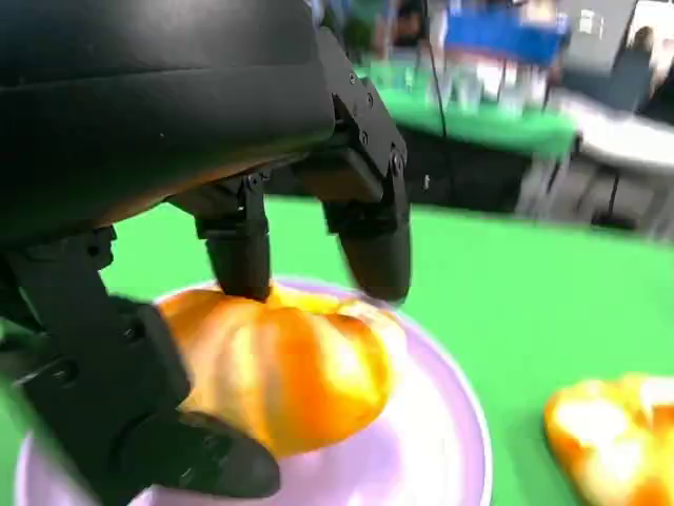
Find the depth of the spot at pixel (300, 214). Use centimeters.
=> 45 centimeters
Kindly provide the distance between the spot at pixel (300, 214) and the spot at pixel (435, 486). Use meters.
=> 0.32 meters
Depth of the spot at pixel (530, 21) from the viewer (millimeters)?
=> 841 millimeters
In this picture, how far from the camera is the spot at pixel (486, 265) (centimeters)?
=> 40 centimeters
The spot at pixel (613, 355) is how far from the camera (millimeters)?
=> 299 millimeters
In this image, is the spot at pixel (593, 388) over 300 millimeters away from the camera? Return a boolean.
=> False
